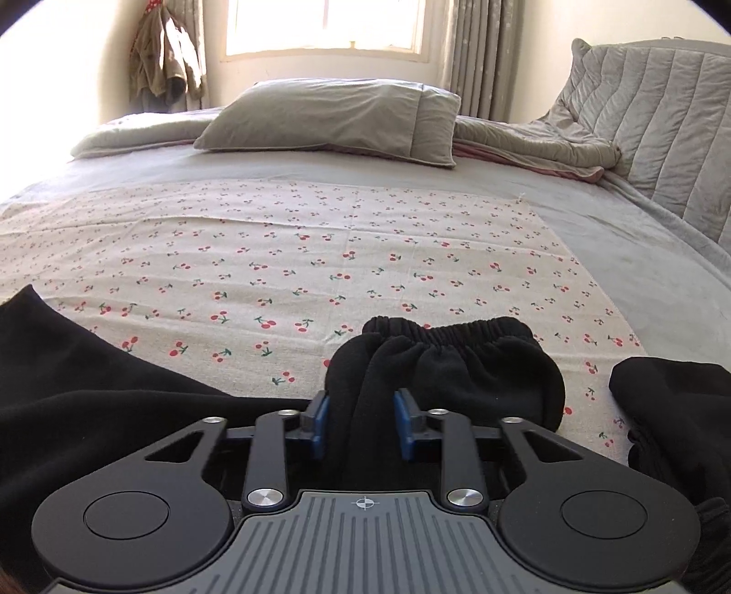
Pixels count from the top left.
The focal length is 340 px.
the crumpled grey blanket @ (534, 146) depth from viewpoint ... 0.83 metres
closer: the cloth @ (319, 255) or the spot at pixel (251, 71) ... the cloth @ (319, 255)
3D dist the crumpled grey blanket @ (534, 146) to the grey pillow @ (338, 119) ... 0.59 metres
